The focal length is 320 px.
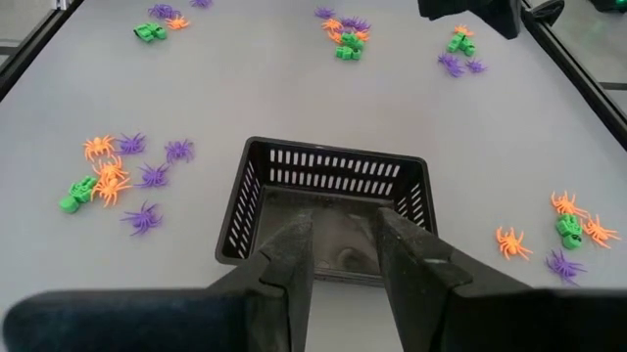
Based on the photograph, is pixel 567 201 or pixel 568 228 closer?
pixel 568 228

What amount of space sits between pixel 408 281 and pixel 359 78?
1.214ft

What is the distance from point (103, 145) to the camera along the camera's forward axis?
314 millimetres

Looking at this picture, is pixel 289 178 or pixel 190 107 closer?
pixel 289 178

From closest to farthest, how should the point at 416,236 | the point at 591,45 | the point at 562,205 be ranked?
the point at 416,236 → the point at 562,205 → the point at 591,45

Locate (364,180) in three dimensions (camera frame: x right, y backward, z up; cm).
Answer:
(4.8, -29.1, -0.6)

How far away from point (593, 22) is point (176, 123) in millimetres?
3370

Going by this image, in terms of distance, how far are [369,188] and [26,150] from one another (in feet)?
1.087

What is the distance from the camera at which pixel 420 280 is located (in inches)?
2.80

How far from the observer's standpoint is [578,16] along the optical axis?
252.3 centimetres

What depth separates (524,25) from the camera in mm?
534

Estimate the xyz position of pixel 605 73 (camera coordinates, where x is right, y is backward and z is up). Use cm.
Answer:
(191.3, -205.2, 64.9)

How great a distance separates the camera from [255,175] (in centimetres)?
27.9

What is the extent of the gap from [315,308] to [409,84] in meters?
0.306

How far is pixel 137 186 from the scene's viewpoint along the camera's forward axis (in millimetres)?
292

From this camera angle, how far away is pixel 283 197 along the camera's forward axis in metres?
0.299

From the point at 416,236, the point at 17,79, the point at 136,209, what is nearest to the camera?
the point at 416,236

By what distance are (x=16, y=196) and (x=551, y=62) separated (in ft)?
2.226

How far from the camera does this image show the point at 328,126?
1.180 ft

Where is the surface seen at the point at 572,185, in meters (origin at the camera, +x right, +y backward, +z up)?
(0.280, -0.338, -0.013)

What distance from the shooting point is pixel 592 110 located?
41.4 centimetres

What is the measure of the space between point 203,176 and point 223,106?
9.9 cm

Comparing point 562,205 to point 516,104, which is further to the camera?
point 516,104
